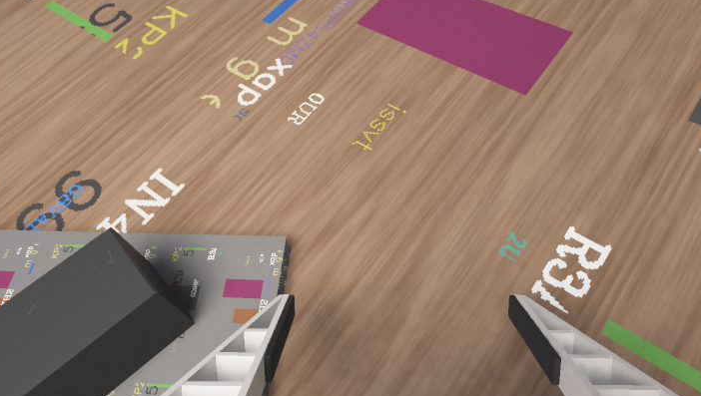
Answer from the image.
camera depth of the box seen at (53, 348) ... 5.9 inches.
proximity winner the spot at pixel (507, 292) vs the spot at pixel (74, 223) ... The spot at pixel (507, 292).
more remote of the spot at pixel (356, 200) and the spot at pixel (108, 10) ... The spot at pixel (108, 10).
estimated 3D distance, the spot at pixel (507, 292) to the box seen at (53, 348) ... 6.0 inches.
the spot at pixel (181, 229) camera depth ... 8.5 inches.
dist the spot at pixel (356, 200) to the spot at pixel (108, 10) ... 8.2 inches.
the spot at pixel (396, 161) distance from viewpoint ... 8.8 inches.
depth at the spot at pixel (551, 212) ... 8.0 inches.
